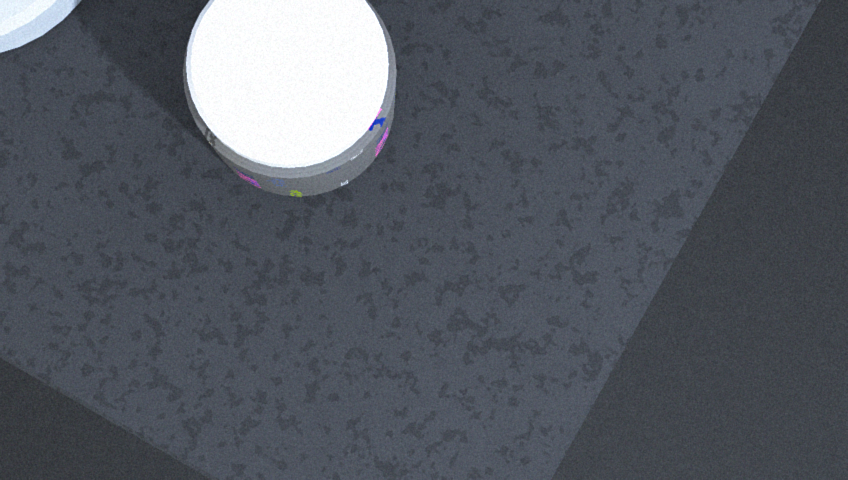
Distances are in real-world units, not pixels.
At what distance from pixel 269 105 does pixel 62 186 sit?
134 millimetres

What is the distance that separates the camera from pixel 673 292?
1365 mm

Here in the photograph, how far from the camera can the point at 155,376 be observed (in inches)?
27.62

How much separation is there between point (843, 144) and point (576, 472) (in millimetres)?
342

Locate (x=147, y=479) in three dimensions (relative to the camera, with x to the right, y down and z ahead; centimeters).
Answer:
(-21.8, 18.9, 134.3)

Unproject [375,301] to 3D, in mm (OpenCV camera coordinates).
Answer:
(-20, 26, 706)

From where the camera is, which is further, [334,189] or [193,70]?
[334,189]

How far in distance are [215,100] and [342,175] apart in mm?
73

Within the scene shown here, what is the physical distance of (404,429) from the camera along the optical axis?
2.305 ft

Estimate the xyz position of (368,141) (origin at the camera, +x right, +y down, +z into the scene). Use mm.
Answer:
(-21, -37, 635)

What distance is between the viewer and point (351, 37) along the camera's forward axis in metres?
0.618

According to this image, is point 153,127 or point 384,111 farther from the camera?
point 153,127

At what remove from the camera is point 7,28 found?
0.678 m

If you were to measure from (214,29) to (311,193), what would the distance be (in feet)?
0.333

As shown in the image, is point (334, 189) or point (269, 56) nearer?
point (269, 56)

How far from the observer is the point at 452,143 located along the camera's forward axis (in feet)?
2.335

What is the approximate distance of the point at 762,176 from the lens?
1.374 metres

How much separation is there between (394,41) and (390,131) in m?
0.038

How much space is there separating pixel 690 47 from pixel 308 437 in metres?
0.229

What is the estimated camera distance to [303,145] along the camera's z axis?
61.5 cm

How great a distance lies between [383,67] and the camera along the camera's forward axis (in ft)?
2.027
